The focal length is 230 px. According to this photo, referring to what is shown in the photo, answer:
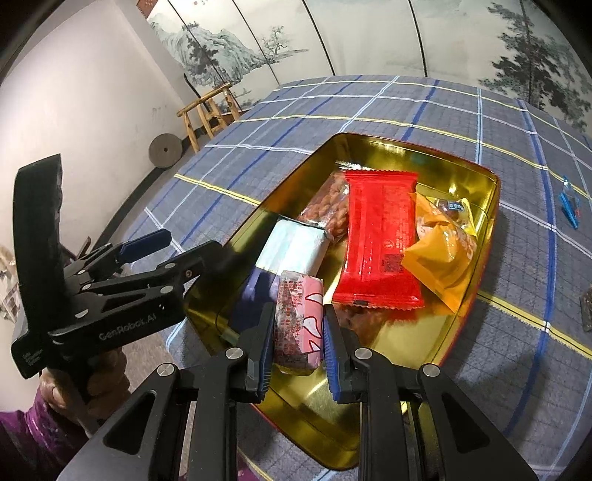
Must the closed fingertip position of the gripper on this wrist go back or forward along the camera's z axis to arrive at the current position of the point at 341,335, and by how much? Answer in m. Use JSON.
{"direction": "back", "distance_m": 0.039}

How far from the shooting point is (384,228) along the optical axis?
0.151 meters

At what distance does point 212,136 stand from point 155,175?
1888 millimetres

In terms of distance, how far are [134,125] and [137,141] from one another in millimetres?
222

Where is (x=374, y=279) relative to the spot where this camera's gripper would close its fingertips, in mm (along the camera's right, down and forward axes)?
(49, -18, 12)

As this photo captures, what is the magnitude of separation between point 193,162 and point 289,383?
1.657 feet

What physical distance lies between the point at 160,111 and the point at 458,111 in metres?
3.125

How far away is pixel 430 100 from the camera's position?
29.3cm

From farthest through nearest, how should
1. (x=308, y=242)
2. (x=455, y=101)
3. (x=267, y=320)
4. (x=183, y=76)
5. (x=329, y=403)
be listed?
(x=183, y=76), (x=455, y=101), (x=308, y=242), (x=329, y=403), (x=267, y=320)

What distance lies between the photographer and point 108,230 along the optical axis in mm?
2224

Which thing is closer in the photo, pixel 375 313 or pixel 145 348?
pixel 375 313

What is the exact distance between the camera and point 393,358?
0.136 m

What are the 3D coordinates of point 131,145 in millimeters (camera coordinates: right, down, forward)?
(-2043, -1299, 2054)

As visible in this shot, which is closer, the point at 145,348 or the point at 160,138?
the point at 145,348

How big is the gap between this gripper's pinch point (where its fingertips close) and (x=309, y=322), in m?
0.026

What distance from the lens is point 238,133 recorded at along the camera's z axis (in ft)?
1.523

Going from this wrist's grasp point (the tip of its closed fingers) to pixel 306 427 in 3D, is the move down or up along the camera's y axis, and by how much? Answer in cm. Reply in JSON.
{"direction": "down", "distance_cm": 7.8}

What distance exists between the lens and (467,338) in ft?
0.394

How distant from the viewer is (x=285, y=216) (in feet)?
0.702

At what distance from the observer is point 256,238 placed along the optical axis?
0.203m

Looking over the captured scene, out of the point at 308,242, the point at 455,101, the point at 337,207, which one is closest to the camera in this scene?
the point at 308,242

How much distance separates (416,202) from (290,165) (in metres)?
0.205

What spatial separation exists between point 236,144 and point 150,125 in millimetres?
2756

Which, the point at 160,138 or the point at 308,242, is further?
the point at 160,138

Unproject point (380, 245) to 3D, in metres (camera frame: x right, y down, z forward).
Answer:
(0.056, -0.004, 0.147)

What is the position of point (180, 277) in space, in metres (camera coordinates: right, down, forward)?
(-0.067, 0.015, 0.119)

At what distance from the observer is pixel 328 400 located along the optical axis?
134 mm
